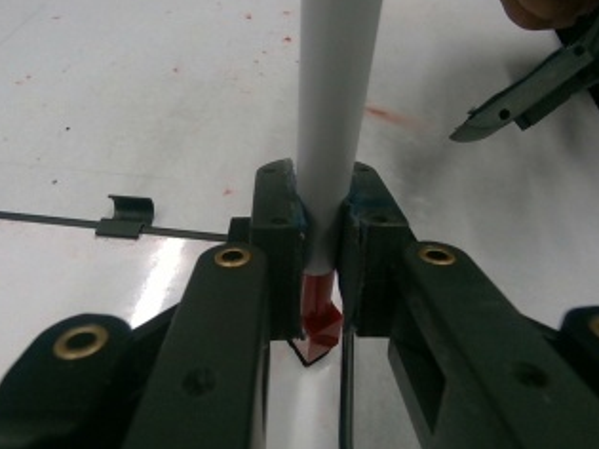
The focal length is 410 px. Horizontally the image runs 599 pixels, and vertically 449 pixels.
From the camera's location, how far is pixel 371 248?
0.263ft

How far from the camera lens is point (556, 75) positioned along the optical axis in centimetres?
12.0

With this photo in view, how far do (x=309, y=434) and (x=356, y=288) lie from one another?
0.055 meters

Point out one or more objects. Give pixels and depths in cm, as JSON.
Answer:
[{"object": "marker", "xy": [335, 109], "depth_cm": 7.4}]

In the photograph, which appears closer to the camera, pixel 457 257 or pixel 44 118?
pixel 457 257

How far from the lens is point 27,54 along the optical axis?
0.238 m

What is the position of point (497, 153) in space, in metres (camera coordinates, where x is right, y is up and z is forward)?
(0.093, 0.034, 0.196)

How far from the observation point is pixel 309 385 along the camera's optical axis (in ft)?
0.400

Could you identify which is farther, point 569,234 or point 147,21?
point 147,21

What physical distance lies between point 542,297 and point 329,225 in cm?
9.9

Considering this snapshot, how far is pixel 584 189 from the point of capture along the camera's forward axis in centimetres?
18.3

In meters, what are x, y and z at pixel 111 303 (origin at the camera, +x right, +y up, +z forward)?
(-0.063, -0.026, 0.136)

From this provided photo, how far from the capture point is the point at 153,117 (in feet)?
0.672

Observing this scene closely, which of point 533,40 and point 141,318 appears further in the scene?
point 533,40

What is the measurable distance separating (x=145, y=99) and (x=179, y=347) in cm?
19.0

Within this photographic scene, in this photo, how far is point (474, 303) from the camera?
63 millimetres

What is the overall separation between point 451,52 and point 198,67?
154 mm

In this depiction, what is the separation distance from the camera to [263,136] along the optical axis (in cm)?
19.8
